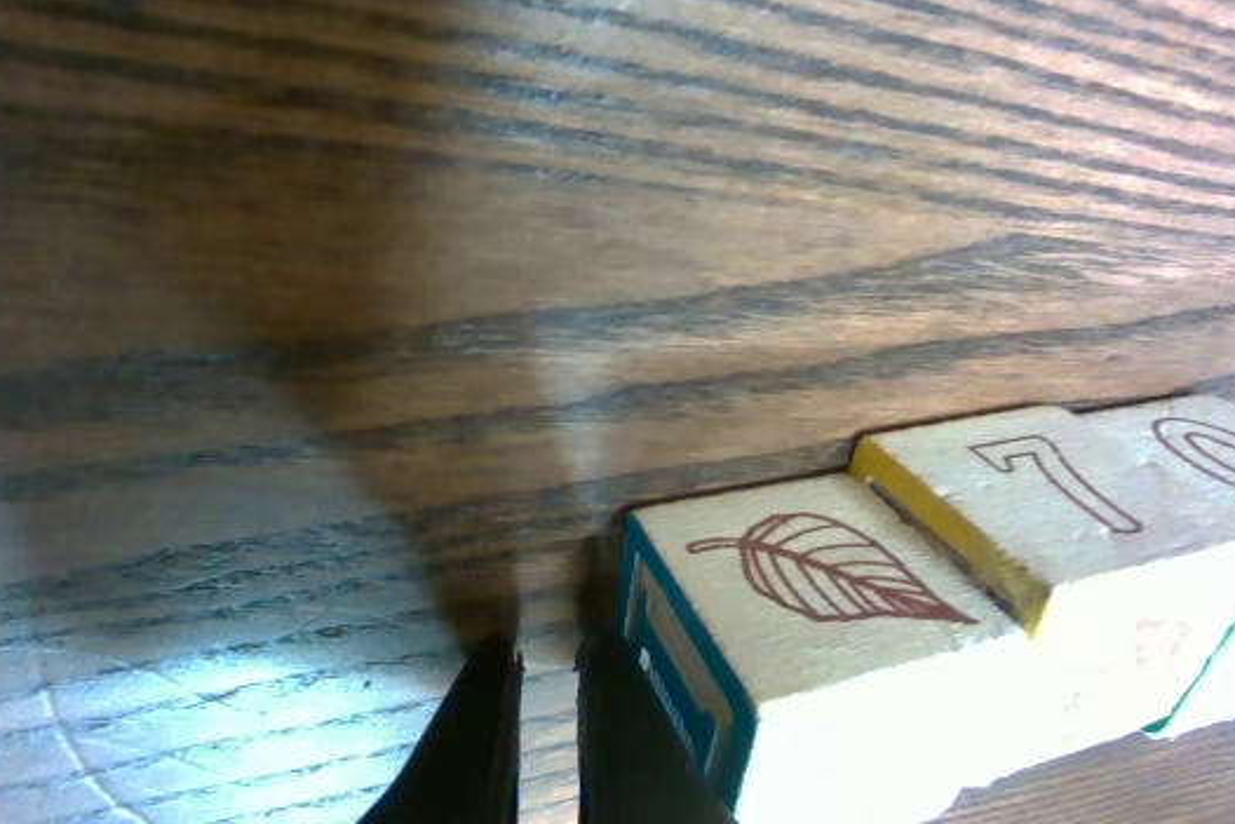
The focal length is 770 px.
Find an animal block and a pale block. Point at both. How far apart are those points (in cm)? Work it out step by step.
Animal block: pixel (1200, 437), depth ≈ 9.7 cm
Pale block: pixel (834, 660), depth ≈ 6.8 cm
Gap in the image plane ≈ 6.1 cm
Depth gap = 9.7 - 6.8 = 2.9 cm
Distance = √(gap in the image plane² + depth gap²) = √(6.1² + 2.9²) = 6.8 cm
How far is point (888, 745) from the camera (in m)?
0.073
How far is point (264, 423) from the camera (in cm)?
7.0
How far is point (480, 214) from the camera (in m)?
0.066
